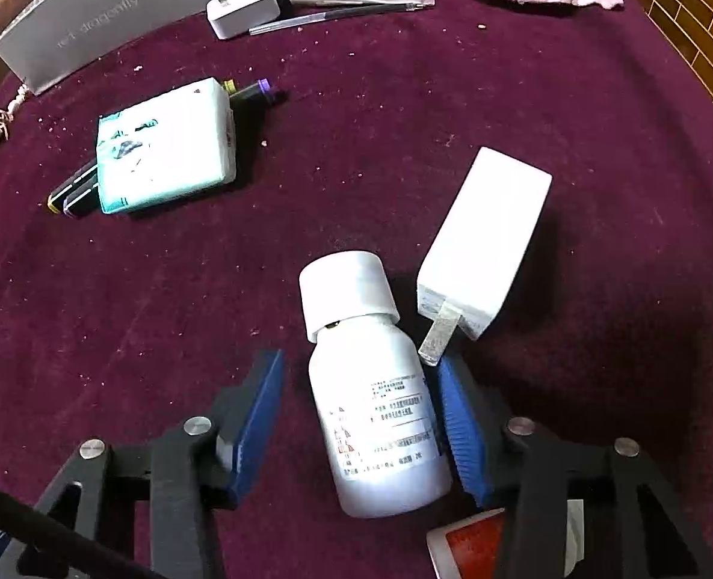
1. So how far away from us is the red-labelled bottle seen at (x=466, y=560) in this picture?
around 76 mm
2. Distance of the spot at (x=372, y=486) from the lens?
around 86 mm
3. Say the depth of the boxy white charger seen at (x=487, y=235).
around 92 mm
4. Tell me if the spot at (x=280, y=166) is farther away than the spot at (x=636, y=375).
yes
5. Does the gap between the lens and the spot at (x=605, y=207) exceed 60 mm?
yes
